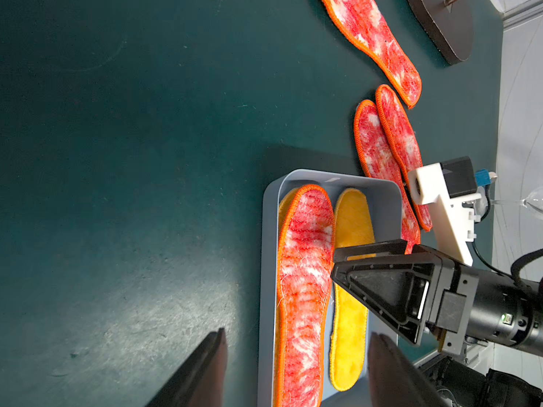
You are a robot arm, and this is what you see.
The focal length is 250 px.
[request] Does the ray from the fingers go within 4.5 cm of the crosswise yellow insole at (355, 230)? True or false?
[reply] False
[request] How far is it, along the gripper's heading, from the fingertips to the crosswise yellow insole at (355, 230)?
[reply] About 19.9 cm
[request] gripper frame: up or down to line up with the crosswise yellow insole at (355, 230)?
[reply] Down
